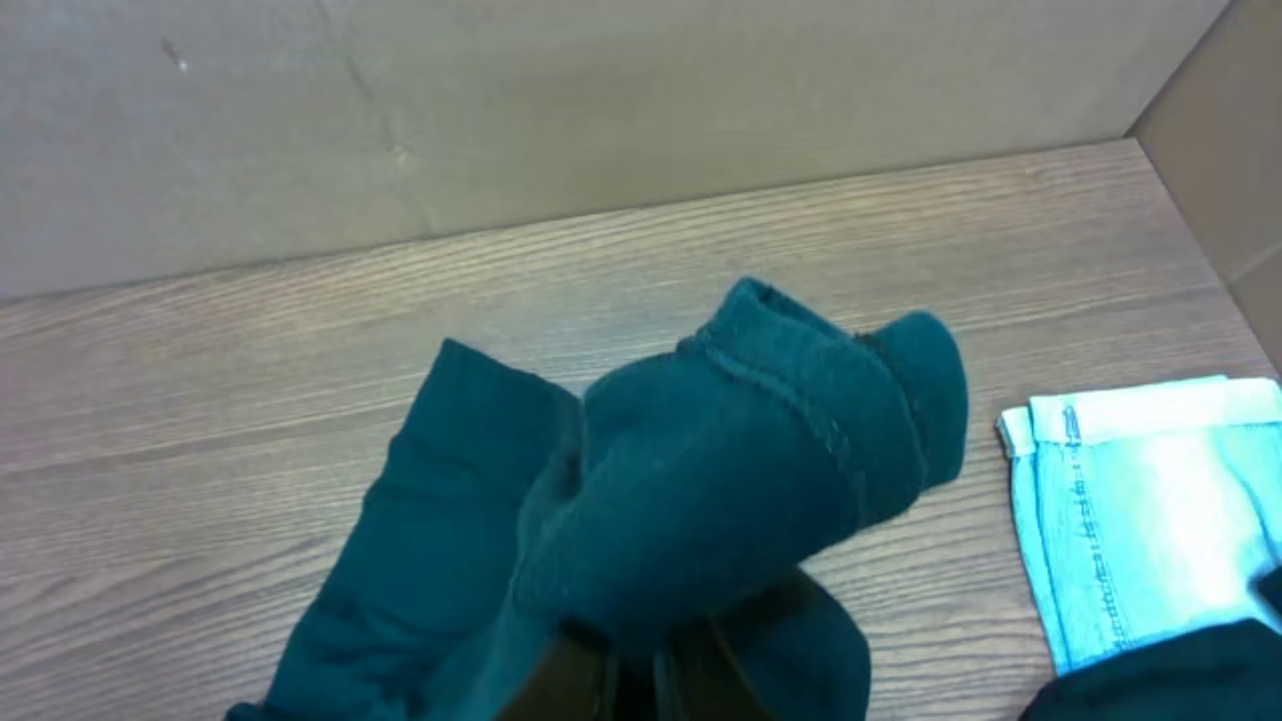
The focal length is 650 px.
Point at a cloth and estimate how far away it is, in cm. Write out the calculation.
Pixel: (1146, 463)
Opposite edges: (1137, 389), (1176, 634)
Size in pixels = √((1176 - 1137)² + (634 - 389)²) = 248 px
Actual size ≈ 17.5 cm
Distance from the camera = focal length · actual size / size in pixels = 650 · 17.5 / 248 = 45.9 cm
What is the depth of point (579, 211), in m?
0.594
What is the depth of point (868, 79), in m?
0.505
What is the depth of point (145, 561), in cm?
48.6
